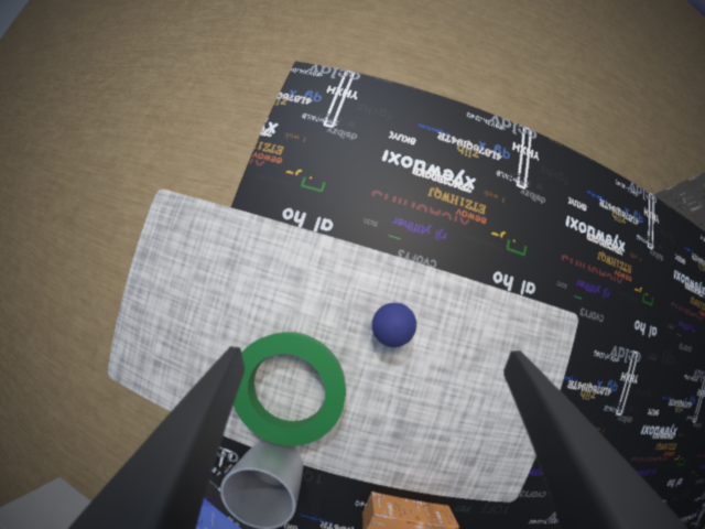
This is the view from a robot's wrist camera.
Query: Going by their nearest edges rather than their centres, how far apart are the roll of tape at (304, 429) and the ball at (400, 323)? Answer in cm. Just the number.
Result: 4.4
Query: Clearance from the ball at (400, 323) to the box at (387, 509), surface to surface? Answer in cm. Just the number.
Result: 17.0
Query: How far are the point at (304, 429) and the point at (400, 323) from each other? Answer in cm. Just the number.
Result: 13.9
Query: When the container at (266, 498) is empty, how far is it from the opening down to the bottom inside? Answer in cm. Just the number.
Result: 7.6
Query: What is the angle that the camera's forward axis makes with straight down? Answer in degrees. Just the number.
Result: 7
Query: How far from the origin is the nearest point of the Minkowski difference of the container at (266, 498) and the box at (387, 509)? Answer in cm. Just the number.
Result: 7.7
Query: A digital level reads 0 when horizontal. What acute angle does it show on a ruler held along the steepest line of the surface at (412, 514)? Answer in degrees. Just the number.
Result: 90
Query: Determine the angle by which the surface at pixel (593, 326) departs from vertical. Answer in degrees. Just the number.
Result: 90
